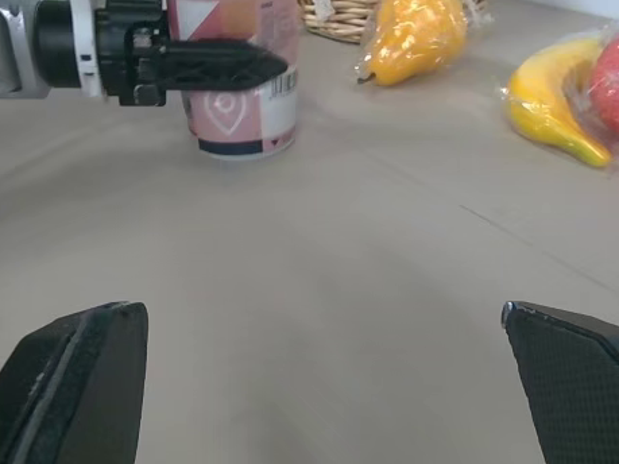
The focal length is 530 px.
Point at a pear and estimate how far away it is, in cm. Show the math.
Position in the image: (416, 27)
Endpoints: (374, 21), (462, 50)
Size in pixels = sqrt((462 - 374)**2 + (50 - 21)**2) = 93 px
True size ~ 6.9 cm
Depth = focal length * true size / size in pixels = 530 * 6.9 / 93 = 39.3 cm
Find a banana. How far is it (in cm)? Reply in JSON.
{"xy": [550, 100], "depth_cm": 32.9}
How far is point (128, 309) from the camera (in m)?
0.09
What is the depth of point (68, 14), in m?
0.28
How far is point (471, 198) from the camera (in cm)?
27.6
